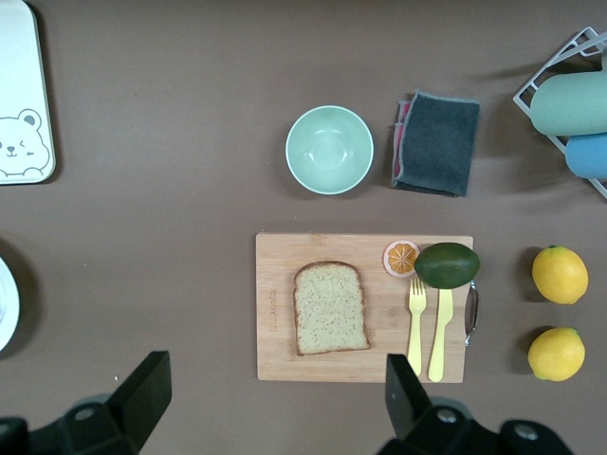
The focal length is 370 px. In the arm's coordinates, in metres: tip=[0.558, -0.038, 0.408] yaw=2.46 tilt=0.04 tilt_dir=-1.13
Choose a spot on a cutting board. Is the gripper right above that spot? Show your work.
Cutting board: pixel (283, 253)
Going straight down, the gripper lands at: (305, 241)
Error right in the image ≈ -0.035 m
Error up in the image ≈ -0.018 m
Image right, in the arm's axes = (cos(yaw), sin(yaw)) = (cos(2.46), sin(2.46)) = (-0.777, 0.630)
Image up, in the arm's axes = (-sin(yaw), cos(yaw)) = (-0.630, -0.777)
Move = error right * image right + error up * image up = -0.035 * (-0.777, 0.630) + (-0.018) * (-0.630, -0.777) = (0.039, -0.008) m
Goal = tip + move = (0.558, -0.038) + (0.039, -0.008) = (0.597, -0.046) m
Distance to move = sqrt(0.039^2 + (-0.008)^2) = 0.040 m
Lined up (within 0.02 m)? 0.040 >= 0.02, so no
